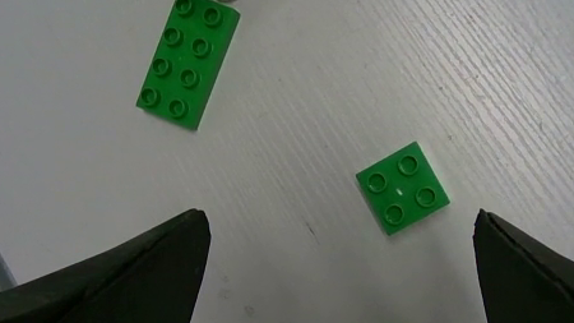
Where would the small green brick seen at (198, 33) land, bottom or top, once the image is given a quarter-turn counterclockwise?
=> Bottom
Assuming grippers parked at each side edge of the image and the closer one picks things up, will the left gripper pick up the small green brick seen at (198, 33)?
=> Yes
